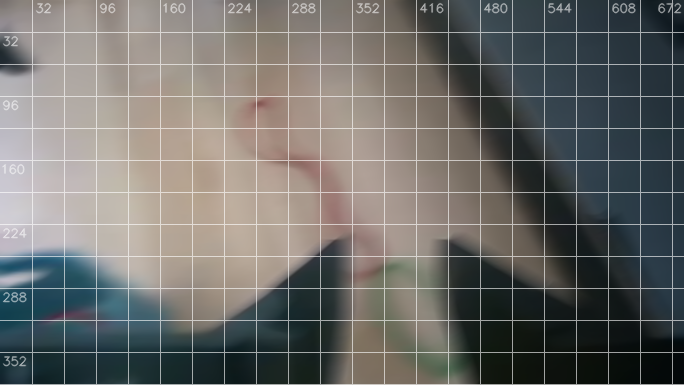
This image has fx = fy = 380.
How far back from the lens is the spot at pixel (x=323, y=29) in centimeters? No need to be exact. roughly 30 cm
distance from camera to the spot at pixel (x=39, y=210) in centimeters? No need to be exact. roughly 26 cm
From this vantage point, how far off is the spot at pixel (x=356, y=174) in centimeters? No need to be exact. roughly 26 cm
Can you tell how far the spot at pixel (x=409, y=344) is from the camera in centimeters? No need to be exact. roughly 22 cm
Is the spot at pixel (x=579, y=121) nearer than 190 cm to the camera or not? yes
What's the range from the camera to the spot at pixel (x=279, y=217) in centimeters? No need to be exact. roughly 25 cm
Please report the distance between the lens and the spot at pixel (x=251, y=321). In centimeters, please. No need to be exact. roughly 6 cm
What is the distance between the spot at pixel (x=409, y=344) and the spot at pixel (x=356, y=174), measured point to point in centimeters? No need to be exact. roughly 11 cm
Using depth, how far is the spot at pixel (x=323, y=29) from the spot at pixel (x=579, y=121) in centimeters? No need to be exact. roughly 120 cm
